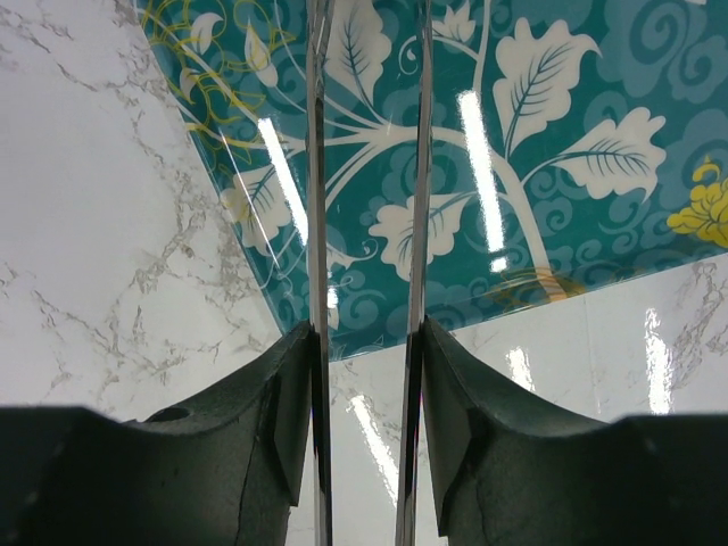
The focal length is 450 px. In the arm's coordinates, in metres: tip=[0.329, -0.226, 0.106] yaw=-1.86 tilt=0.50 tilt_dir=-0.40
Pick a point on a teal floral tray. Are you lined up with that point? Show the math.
Teal floral tray: pixel (580, 120)
Where the gripper would land: (357, 246)
Error right in the image ≈ 0.108 m
Error up in the image ≈ 0.061 m
Image right, in the arm's axes = (cos(yaw), sin(yaw)) = (cos(-1.86), sin(-1.86)) = (-0.285, -0.958)
Image up, in the arm's axes = (-sin(yaw), cos(yaw)) = (0.958, -0.285)
Move = error right * image right + error up * image up = 0.108 * (-0.285, -0.958) + 0.061 * (0.958, -0.285) = (0.028, -0.121) m
Target = tip + move = (0.329, -0.226) + (0.028, -0.121) = (0.357, -0.347) m
Length of the move = sqrt(0.028^2 + (-0.121)^2) = 0.124 m
Lined up (within 0.02 m)? 0.124 >= 0.02, so no
